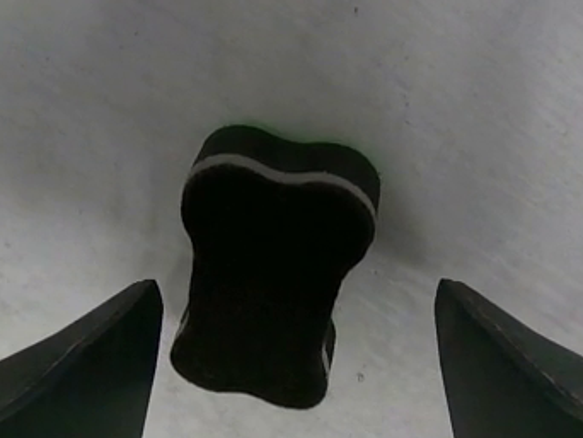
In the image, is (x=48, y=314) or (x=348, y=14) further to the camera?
(x=48, y=314)

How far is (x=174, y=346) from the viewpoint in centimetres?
16.8

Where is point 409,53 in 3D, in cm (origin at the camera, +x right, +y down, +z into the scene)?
(2.3, -3.3, 13.3)

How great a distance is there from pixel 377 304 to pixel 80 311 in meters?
0.085

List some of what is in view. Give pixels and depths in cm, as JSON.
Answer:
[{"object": "small black bow-shaped eraser block", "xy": [271, 266], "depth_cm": 14.7}]

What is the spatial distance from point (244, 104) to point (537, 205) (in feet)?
0.227

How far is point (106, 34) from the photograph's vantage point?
0.140 m

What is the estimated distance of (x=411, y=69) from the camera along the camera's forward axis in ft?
0.442

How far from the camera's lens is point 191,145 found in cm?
15.3

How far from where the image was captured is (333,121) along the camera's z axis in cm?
14.4

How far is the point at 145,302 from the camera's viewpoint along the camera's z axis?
0.451ft

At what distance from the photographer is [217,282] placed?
152 mm

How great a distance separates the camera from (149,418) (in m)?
0.222

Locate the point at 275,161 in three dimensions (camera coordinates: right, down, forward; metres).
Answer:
(-0.004, -0.012, 0.140)

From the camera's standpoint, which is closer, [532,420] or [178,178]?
[532,420]

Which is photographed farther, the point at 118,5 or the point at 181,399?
the point at 181,399

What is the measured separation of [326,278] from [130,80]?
0.200 feet
